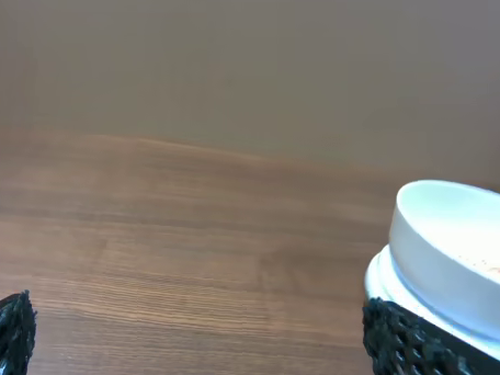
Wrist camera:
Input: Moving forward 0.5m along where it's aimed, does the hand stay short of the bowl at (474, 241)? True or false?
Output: False
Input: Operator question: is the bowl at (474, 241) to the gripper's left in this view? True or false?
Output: False
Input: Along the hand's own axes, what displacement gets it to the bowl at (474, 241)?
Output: Right: 0.276m, down: 0.138m and forward: 0.236m
